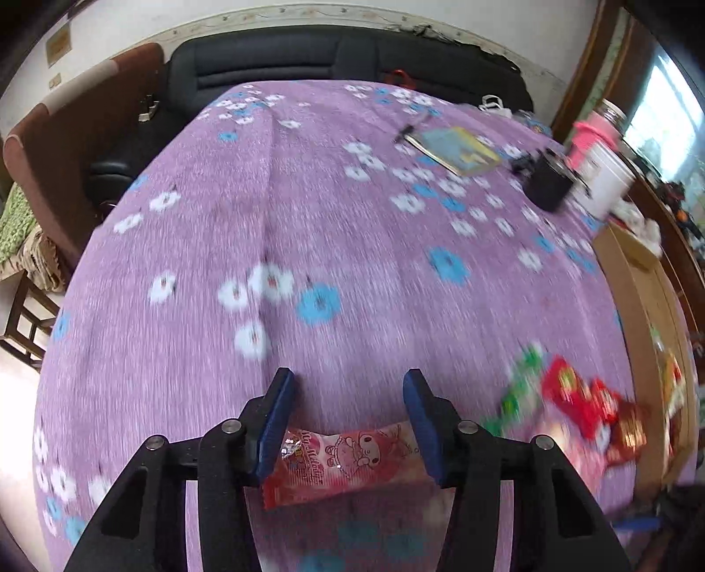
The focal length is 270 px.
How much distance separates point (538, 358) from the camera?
0.122 m

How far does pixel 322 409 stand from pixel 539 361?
0.397 ft

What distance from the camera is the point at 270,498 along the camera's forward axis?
0.092m

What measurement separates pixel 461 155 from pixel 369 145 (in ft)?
0.353

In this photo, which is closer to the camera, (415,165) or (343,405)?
(343,405)

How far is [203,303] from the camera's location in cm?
13.4

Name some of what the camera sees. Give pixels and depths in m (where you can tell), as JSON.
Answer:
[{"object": "white jar", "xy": [609, 185]}, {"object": "booklet", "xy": [453, 149], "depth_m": 0.256}, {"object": "pink-red snack packet", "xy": [349, 457], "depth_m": 0.103}, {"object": "dark sofa", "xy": [343, 56]}, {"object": "black cup", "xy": [546, 188], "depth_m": 0.220}]

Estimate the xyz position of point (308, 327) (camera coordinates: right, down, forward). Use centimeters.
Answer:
(-2.0, 1.2, 13.7)

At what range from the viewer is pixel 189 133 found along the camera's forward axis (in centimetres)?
22.9

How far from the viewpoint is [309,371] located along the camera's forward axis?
12.7cm

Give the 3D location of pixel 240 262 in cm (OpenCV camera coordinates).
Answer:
(-6.3, -2.4, 15.0)

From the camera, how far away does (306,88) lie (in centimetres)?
32.4

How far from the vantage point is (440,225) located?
0.626 feet

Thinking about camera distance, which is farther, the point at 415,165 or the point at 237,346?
the point at 415,165

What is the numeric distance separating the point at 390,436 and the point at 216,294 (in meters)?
0.115

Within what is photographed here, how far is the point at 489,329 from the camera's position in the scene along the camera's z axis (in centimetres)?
15.0

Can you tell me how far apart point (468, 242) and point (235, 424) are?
188mm

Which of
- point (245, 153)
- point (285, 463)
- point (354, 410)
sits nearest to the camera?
point (285, 463)
